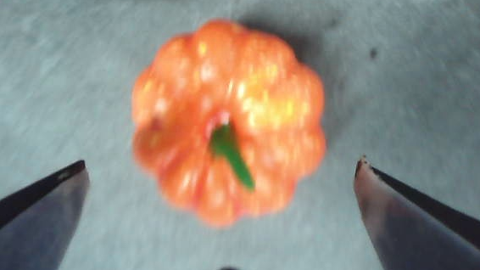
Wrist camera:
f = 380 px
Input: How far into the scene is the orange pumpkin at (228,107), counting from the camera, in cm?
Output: roughly 14.4 cm
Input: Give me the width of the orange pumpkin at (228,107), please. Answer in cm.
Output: roughly 7.5 cm
